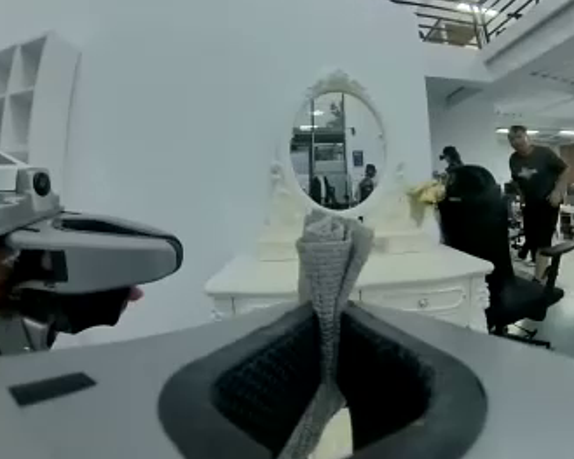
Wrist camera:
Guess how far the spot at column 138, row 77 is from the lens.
Around 46.6in
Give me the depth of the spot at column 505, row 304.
Around 38.9in
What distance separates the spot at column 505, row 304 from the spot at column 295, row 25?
Around 68.6in
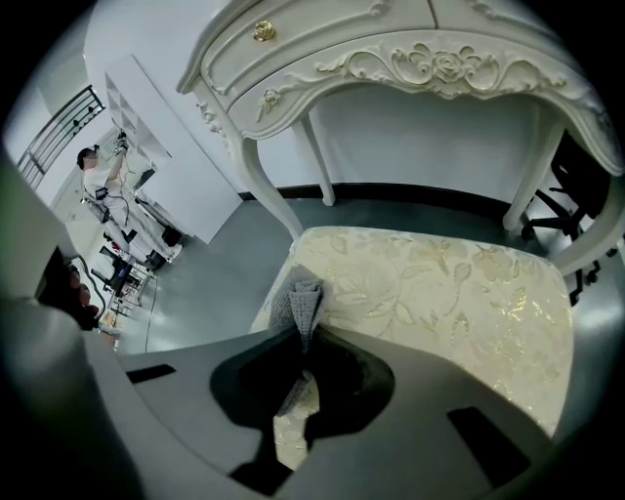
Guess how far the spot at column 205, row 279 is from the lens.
Around 40.6in
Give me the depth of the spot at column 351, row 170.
Around 27.3in
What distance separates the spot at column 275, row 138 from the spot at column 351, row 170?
Around 18.2in
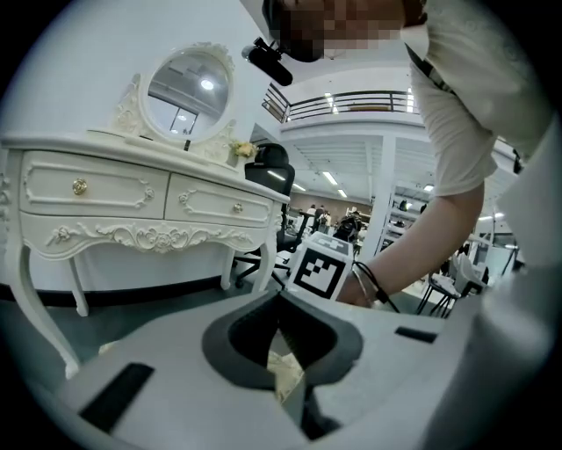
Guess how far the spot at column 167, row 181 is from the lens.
Around 10.3in
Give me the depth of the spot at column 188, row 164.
Around 10.8in
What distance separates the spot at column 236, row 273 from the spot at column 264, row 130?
Around 121.3in
